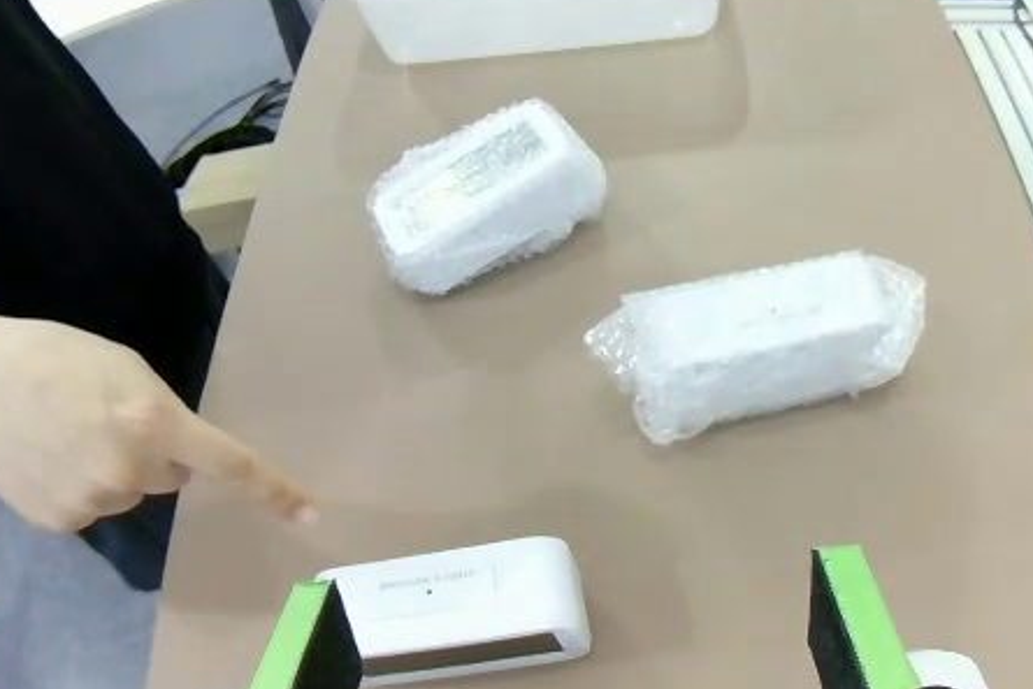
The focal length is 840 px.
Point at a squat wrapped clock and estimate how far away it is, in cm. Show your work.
Location: (486, 193)
Opposite edges: (378, 242), (591, 151)
Apparent span = sqrt((591 - 378)^2 + (242 - 151)^2) = 232 px
Real span ≈ 15.2 cm
Depth = focal length * real span / apparent span = 840 * 15.2 / 232 = 55.0 cm
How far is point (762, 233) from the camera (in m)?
0.563
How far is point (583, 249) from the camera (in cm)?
57.8
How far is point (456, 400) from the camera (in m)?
0.529
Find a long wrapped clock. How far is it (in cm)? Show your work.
Location: (757, 337)
Opposite edges: (616, 378), (923, 295)
Apparent span = sqrt((923 - 616)^2 + (378 - 295)^2) = 318 px
Real span ≈ 17.1 cm
Depth = focal length * real span / apparent span = 840 * 17.1 / 318 = 45.2 cm
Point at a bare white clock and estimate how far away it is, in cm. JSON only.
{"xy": [453, 606], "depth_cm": 38.6}
